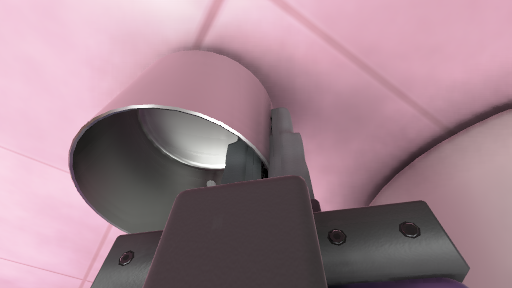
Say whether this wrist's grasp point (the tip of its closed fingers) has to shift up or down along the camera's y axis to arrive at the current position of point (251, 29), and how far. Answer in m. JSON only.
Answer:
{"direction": "up", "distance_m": 0.062}

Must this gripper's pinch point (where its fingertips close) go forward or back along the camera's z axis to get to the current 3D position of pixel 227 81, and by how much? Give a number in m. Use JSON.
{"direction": "back", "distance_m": 0.032}

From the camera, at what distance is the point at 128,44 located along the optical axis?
16.1 cm

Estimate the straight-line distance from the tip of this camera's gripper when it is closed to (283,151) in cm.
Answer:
4.7

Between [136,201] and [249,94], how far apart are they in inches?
3.92

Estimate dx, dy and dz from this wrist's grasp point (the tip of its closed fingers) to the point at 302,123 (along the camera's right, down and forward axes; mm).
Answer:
(29, -7, 36)

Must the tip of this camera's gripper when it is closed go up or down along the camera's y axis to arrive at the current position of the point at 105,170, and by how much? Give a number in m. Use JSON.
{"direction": "down", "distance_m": 0.025}

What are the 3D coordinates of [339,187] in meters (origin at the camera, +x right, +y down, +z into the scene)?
(0.079, 0.041, 0.235)

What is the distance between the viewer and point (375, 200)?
22.4 cm

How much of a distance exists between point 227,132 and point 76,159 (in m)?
0.096

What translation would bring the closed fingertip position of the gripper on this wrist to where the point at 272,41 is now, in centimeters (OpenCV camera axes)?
(0.3, -5.6, 0.0)

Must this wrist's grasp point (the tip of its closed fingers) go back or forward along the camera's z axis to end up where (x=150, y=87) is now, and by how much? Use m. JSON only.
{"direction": "back", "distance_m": 0.052}

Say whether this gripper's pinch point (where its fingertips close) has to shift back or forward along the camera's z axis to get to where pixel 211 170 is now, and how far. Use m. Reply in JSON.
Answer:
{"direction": "forward", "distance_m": 0.049}

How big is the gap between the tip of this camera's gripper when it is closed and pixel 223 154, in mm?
57

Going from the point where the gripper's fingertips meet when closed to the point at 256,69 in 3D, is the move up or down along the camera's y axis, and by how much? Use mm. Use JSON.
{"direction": "up", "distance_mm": 41}

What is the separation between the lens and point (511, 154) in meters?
0.150

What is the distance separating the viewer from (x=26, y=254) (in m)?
0.321

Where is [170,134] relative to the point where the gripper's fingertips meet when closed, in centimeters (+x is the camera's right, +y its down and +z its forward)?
(-7.3, 0.2, 3.2)

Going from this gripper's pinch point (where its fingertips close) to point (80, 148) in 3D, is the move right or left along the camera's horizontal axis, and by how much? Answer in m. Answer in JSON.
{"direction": "left", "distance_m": 0.088}

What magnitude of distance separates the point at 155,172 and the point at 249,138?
108 mm
